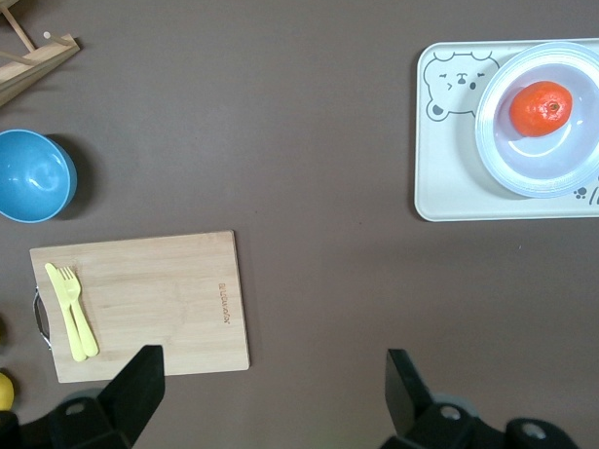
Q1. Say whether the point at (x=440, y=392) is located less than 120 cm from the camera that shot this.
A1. Yes.

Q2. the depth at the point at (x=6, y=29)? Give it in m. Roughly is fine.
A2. 0.56 m from the camera.

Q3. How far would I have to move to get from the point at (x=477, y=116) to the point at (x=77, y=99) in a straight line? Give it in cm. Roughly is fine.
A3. Roughly 61 cm.

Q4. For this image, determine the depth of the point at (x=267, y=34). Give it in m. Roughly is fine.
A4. Roughly 0.56 m from the viewpoint.

